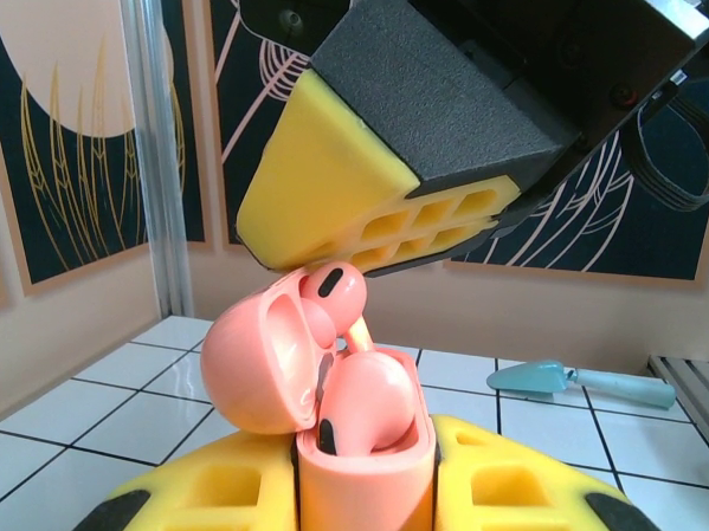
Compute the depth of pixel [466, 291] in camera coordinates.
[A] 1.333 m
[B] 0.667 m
[B]
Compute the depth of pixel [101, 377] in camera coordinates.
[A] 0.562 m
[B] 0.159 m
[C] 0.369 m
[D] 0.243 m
[A]
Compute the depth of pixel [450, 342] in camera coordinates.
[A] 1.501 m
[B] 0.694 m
[B]
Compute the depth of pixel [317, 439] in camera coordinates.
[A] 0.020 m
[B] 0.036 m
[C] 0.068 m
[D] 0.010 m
[C]
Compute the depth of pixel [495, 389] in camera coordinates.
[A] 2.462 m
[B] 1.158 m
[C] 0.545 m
[C]
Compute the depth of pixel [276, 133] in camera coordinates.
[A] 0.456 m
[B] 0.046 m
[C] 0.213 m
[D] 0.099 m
[D]
